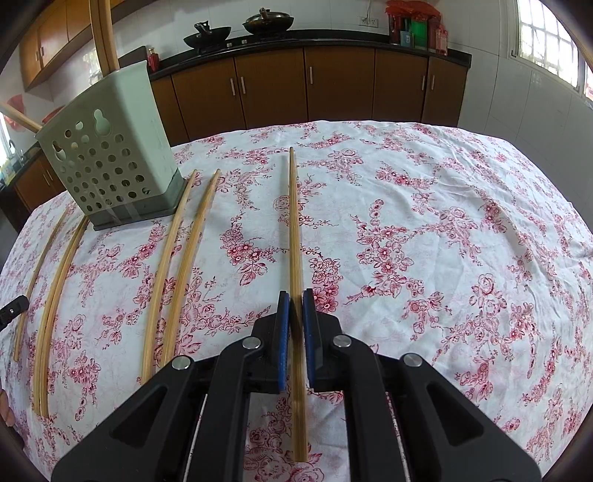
farther one between point x=320, y=73 and point x=327, y=343: point x=320, y=73
point x=304, y=101 ↔ point x=181, y=268 distance: 1320 mm
viewer distance to point x=365, y=205: 185 mm
point-to-point distance point x=327, y=343–point x=294, y=299: 51 mm
point x=181, y=268-point x=304, y=101 closer to camera: point x=181, y=268
point x=213, y=340 depth value: 118 mm
point x=320, y=73 ↔ point x=213, y=340 distance: 1368 mm
depth reading for point x=294, y=299: 130 mm
